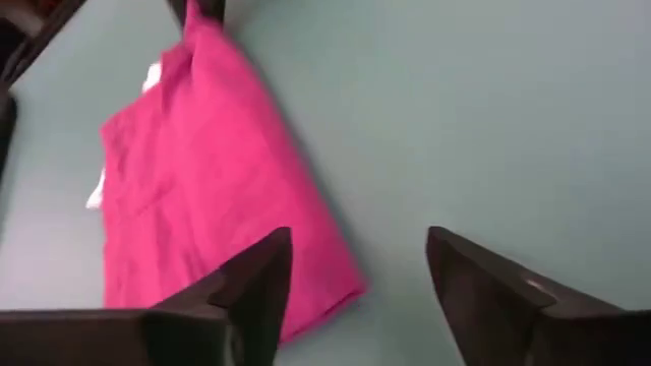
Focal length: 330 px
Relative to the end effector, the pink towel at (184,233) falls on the left.
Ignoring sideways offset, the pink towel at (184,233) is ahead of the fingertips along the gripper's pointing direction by 5.7 centimetres.
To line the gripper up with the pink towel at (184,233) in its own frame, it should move 8.6 centimetres to the left and 2.7 centimetres down.
